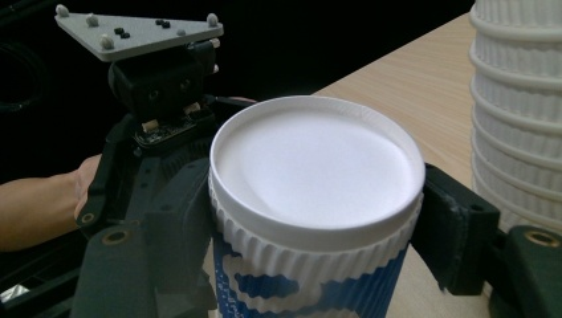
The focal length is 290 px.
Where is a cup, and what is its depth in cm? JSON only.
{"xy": [317, 174], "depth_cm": 7.0}
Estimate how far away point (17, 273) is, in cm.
32.8
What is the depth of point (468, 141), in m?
0.288
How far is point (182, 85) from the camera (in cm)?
15.7
